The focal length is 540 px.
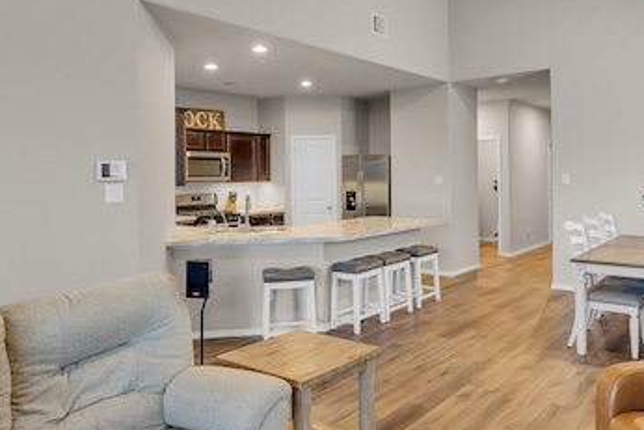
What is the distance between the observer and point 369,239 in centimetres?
545

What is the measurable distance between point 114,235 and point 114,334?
1.64m

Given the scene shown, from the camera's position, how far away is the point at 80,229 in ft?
11.6

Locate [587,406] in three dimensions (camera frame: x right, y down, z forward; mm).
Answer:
(1605, 1145, 3270)

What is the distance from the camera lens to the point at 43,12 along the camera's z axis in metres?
3.27

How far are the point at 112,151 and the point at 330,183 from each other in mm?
5159

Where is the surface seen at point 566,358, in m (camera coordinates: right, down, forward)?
(1.87, 1.08, 4.12)

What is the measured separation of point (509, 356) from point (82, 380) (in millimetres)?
3151

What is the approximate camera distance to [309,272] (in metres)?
4.71

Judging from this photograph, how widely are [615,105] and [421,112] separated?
96.1 inches

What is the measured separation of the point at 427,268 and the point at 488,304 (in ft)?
4.83

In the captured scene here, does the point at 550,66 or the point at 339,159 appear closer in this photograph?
the point at 550,66

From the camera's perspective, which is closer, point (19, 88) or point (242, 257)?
point (19, 88)

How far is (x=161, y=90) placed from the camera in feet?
13.9

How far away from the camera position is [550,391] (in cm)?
352

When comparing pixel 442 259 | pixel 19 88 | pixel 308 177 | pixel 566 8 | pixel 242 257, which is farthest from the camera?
pixel 308 177

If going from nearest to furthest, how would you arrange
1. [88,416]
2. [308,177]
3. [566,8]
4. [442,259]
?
[88,416] → [566,8] → [442,259] → [308,177]

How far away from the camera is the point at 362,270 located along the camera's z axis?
4921mm

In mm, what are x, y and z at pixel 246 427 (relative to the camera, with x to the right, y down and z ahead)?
(-255, 737, 2026)

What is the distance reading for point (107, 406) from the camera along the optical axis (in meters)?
2.15

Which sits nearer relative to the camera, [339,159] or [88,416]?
[88,416]

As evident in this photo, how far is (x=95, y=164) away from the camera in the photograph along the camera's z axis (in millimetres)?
3574

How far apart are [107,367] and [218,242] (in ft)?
7.70
